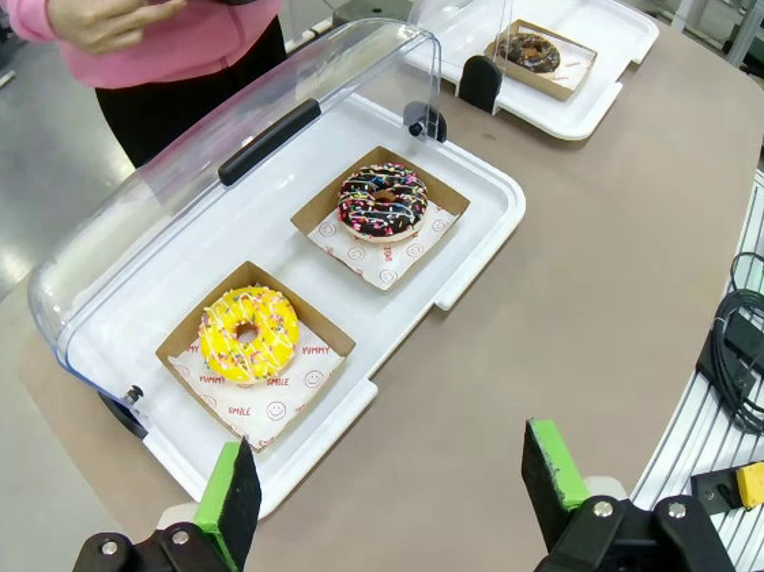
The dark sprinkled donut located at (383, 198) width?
9.0 cm
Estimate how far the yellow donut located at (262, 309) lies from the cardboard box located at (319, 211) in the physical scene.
13.2 cm
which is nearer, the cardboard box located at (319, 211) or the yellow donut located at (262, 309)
the yellow donut
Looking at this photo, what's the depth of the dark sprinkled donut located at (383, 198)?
49.7 cm
